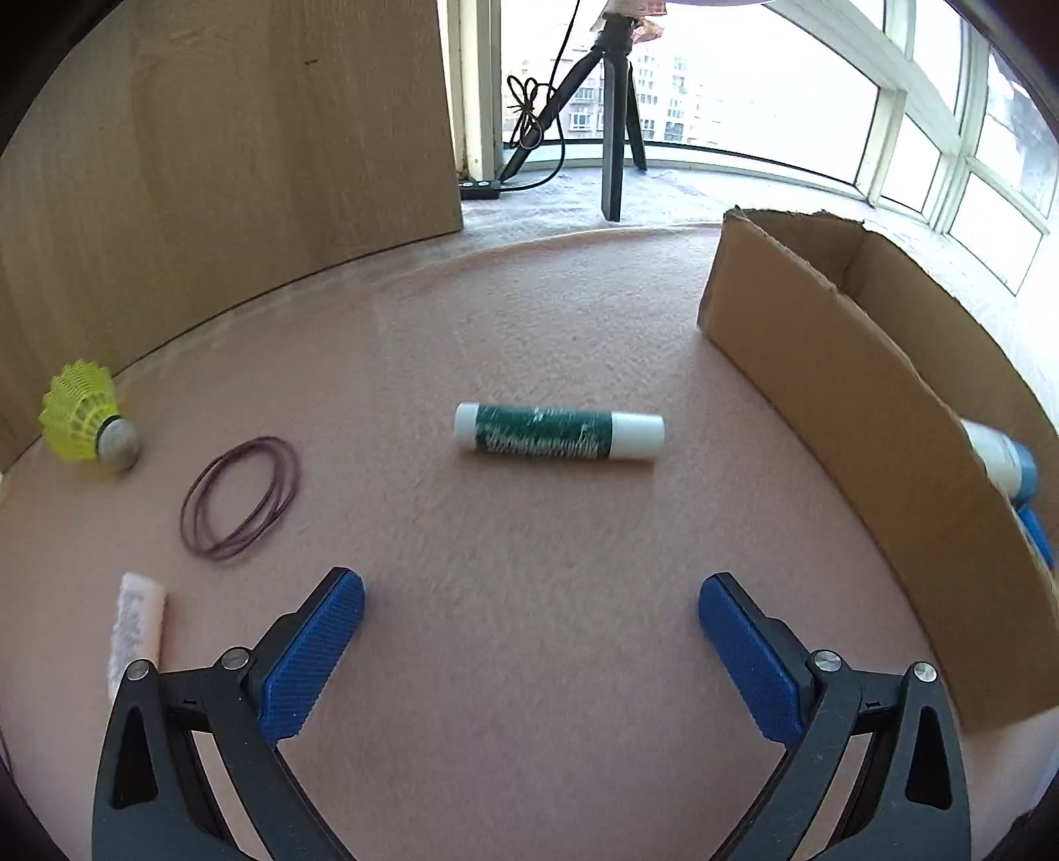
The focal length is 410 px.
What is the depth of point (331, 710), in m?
0.089
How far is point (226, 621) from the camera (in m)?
0.100
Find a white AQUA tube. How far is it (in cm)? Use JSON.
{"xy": [494, 428], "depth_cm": 13.2}
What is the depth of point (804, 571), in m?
0.113
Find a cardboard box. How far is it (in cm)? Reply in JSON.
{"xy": [847, 336], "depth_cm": 10.4}
